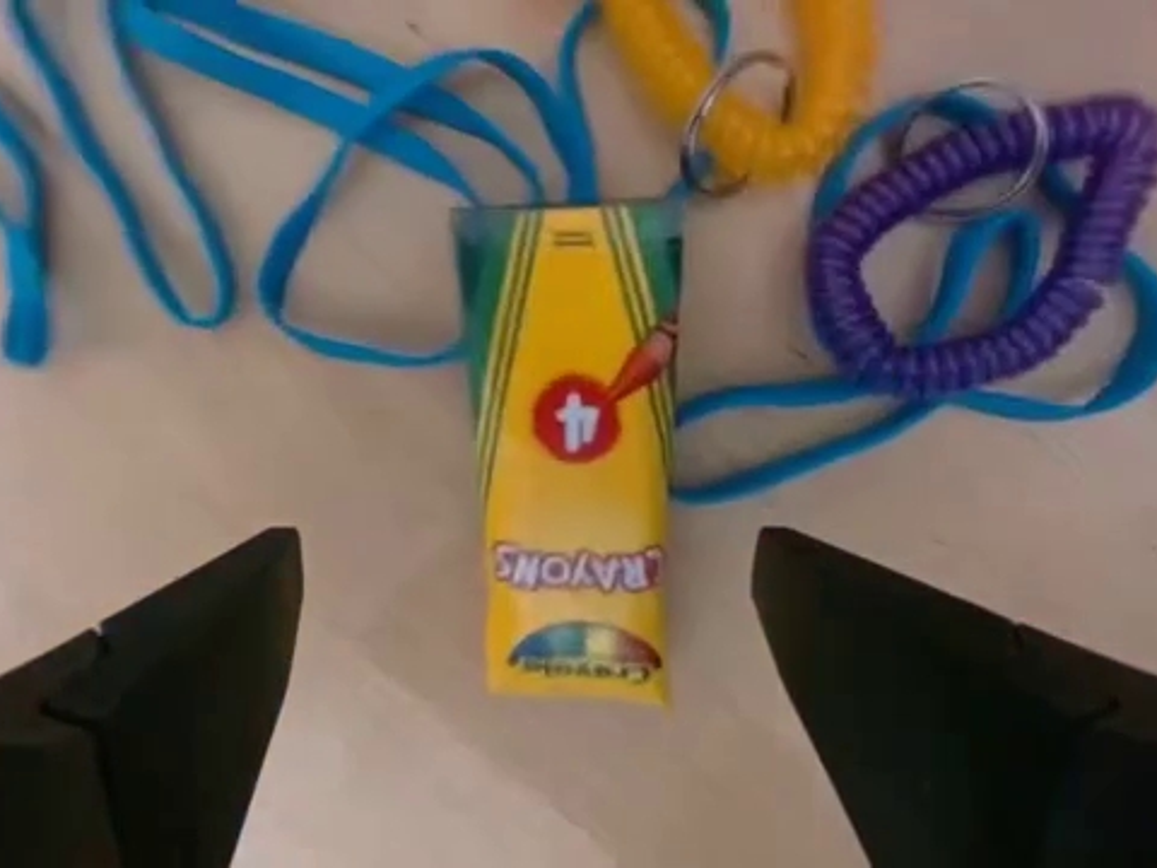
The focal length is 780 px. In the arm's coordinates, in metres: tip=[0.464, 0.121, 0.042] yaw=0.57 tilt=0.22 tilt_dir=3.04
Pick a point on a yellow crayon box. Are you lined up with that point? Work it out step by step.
Yellow crayon box: at (577, 447)
Going straight down, the gripper lands at: (555, 501)
Error right in the image ≈ 0.003 m
Error up in the image ≈ 0.011 m
Image right, in the arm's axes = (cos(yaw), sin(yaw)) = (cos(0.57), sin(0.57)) = (0.842, 0.540)
Image up, in the arm's axes = (-sin(yaw), cos(yaw)) = (-0.540, 0.842)
Move = error right * image right + error up * image up = 0.003 * (0.842, 0.540) + 0.011 * (-0.540, 0.842) = (-0.003, 0.011) m
Goal = tip + move = (0.464, 0.121) + (-0.003, 0.011) = (0.461, 0.132) m
Distance to move = sqrt((-0.003)^2 + 0.011^2) = 0.011 m
Lined up (within 0.02 m)? 0.011 < 0.02, so yes
